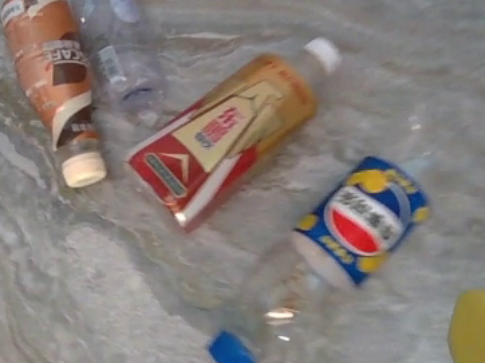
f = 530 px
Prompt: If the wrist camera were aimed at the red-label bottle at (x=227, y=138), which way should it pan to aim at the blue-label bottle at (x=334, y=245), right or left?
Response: right

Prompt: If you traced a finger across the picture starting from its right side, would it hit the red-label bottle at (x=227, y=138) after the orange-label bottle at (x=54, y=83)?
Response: no

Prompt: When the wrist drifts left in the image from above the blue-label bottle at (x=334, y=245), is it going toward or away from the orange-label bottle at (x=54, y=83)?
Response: toward

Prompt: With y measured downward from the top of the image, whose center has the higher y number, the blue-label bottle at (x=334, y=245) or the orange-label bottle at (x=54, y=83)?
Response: the blue-label bottle

